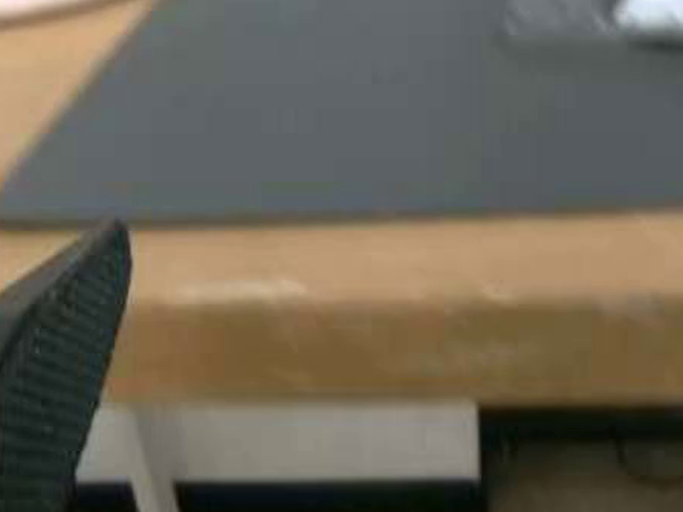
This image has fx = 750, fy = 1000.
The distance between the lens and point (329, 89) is 10.2 inches.
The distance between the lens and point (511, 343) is 6.8 inches.
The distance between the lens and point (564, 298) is 6.6 inches.
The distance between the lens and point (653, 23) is 9.9 inches.
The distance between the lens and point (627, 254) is 6.9 inches.
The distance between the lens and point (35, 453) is 3.6 inches.
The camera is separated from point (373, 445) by 43.9 inches.
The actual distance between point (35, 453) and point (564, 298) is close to 4.6 inches.
